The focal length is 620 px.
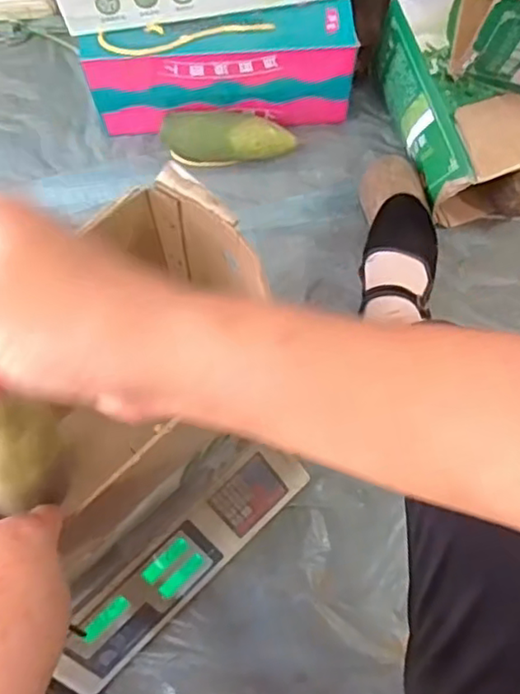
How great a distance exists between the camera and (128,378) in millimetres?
197

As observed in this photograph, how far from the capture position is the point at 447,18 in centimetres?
77.2

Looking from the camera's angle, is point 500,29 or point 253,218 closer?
point 500,29

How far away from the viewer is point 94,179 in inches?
34.15

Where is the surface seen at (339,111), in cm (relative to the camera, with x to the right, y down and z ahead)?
(11.0, -32.2, 86.3)

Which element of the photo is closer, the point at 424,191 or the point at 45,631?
the point at 45,631

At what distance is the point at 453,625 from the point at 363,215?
0.61 m

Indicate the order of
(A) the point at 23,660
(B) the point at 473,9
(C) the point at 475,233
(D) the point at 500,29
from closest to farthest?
1. (A) the point at 23,660
2. (D) the point at 500,29
3. (B) the point at 473,9
4. (C) the point at 475,233

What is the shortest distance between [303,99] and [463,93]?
0.688ft

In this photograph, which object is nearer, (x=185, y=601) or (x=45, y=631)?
(x=45, y=631)

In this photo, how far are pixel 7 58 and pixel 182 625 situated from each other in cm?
82.6

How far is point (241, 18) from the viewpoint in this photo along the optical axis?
785 mm

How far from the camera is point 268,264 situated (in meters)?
0.83

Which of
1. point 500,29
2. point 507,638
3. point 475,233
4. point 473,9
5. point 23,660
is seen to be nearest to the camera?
point 23,660

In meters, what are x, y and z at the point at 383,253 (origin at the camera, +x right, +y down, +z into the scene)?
(0.145, -0.109, 0.728)

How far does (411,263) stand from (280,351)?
1.855 ft

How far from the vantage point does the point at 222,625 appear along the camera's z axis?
2.281 feet

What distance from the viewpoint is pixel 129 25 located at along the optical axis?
76.6 cm

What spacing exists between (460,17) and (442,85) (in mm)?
91

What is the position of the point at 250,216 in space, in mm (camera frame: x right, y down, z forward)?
(-12, -177, 853)

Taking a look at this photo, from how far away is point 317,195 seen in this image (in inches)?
34.25

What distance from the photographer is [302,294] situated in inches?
32.01

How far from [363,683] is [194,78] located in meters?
0.75
